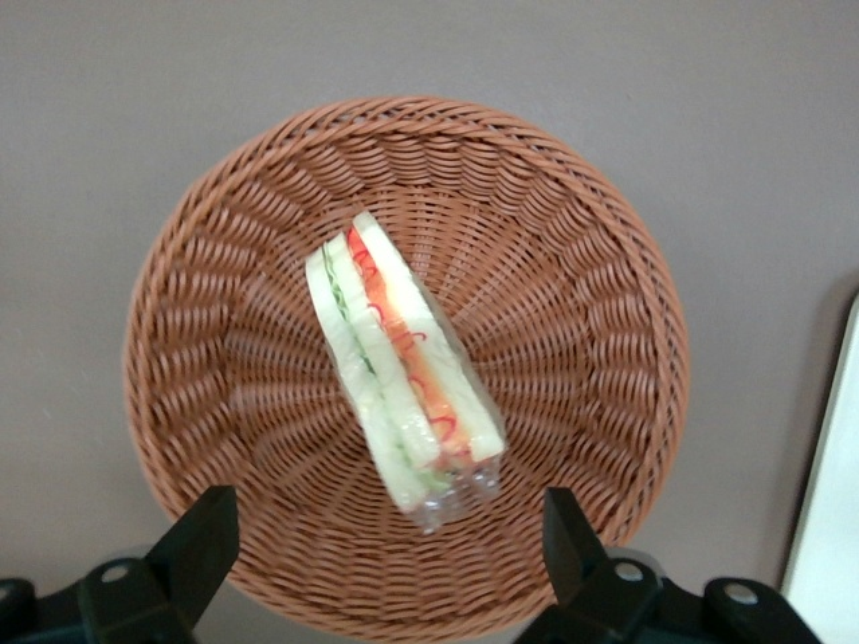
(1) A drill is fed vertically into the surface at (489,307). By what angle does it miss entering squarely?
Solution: 4°
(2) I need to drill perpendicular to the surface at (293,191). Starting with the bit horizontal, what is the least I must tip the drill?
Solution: 26°
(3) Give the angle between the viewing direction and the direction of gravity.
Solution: 8°
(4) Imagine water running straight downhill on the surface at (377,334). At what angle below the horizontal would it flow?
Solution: 41°
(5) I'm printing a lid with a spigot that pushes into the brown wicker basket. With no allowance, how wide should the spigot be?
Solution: 0.270 m
